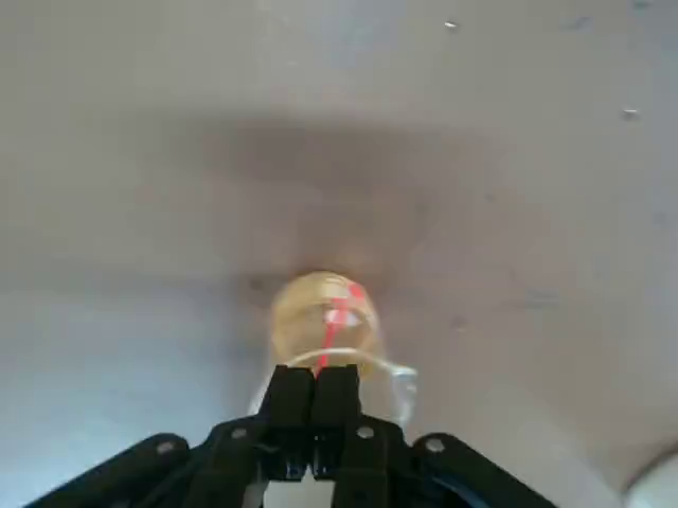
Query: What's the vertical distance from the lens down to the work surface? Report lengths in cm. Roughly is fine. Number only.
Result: 25
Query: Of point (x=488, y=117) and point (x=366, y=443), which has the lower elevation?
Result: point (x=488, y=117)
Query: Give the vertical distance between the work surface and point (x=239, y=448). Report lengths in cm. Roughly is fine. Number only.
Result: 18
